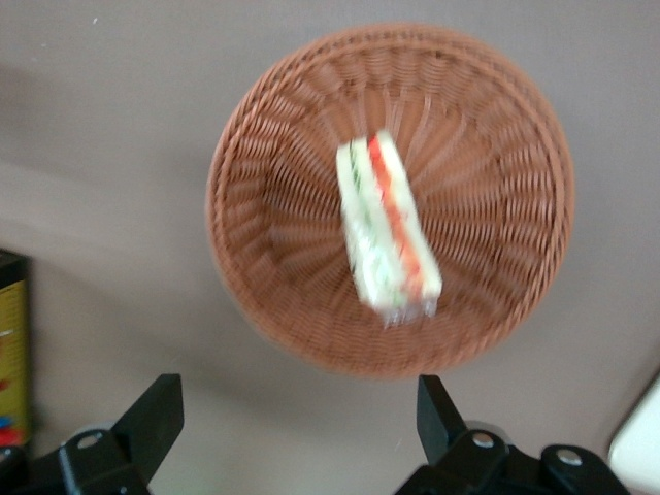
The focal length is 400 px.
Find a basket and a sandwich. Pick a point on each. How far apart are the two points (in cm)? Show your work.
Basket: pixel (263, 259), depth ≈ 37.9 cm
Sandwich: pixel (387, 232), depth ≈ 27.6 cm
Offset in the image plane ≈ 10.5 cm
Depth offset = 37.9 − 27.6 = 10.3 cm
Total distance = √(offset in the image plane² + depth offset²) = √(10.5² + 10.3²) = 14.7 cm
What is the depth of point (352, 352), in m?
0.38
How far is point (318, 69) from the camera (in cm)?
30.5
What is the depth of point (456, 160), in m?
0.34
